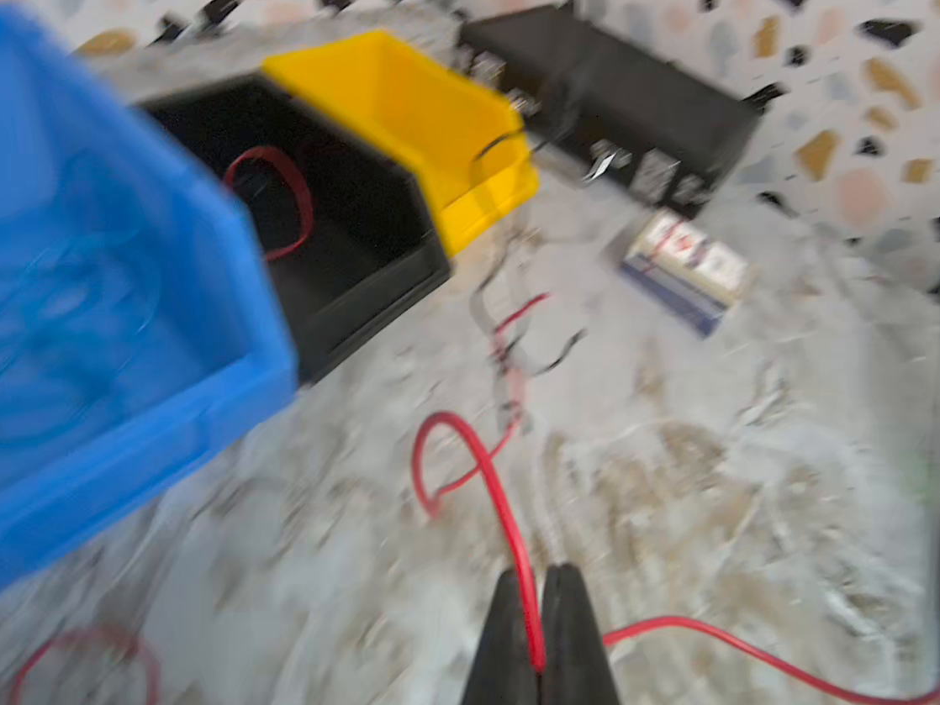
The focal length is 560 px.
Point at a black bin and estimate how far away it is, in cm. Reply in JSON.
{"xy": [367, 218], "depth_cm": 38.0}
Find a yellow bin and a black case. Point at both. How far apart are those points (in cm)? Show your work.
Yellow bin: at (428, 116), depth: about 47.6 cm
Black case: at (675, 126), depth: about 50.7 cm
Difference across the image: about 21.6 cm
Depth difference = 50.7 - 47.6 = 3.1 cm
Straight-line distance = sqrt(difference across the image^2 + depth difference^2) = sqrt(21.6^2 + 3.1^2) = 21.8 cm
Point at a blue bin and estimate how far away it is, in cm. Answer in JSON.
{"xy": [13, 329], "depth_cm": 27.7}
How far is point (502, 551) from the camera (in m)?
0.271
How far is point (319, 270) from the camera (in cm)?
35.5
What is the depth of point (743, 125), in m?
0.552
